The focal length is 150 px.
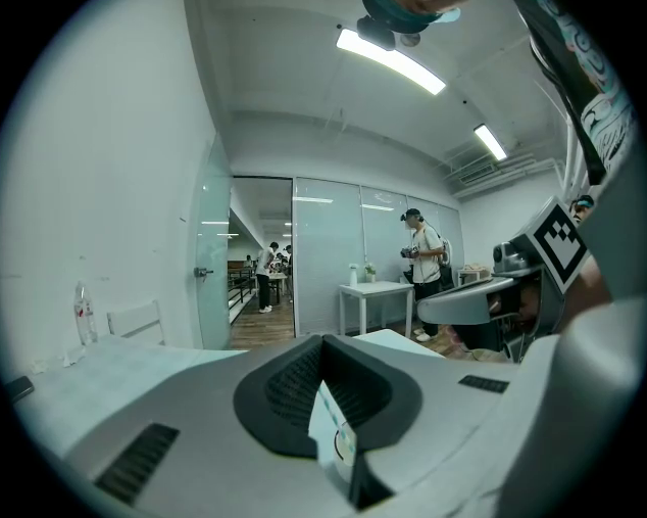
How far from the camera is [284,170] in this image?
6.688ft

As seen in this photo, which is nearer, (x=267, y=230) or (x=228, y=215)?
(x=228, y=215)

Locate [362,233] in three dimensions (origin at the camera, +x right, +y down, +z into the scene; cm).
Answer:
(61.8, -40.3, 236.1)

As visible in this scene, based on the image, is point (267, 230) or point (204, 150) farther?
point (267, 230)

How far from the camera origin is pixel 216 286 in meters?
1.397

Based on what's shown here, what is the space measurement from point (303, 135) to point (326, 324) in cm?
302.1

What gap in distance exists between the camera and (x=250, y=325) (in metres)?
2.435

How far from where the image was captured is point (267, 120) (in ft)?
6.410

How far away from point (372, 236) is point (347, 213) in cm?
56.4

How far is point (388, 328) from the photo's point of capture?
7.294ft

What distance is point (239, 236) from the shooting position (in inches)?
146.64

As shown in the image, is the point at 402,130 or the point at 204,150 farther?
the point at 402,130

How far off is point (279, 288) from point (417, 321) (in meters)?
3.322

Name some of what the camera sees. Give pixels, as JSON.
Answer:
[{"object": "cup", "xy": [342, 443]}]

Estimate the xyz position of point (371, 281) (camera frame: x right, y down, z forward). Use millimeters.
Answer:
(691, 322, 2127)

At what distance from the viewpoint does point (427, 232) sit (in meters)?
1.791

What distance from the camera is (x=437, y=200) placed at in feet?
10.133

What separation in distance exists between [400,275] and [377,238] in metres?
0.804
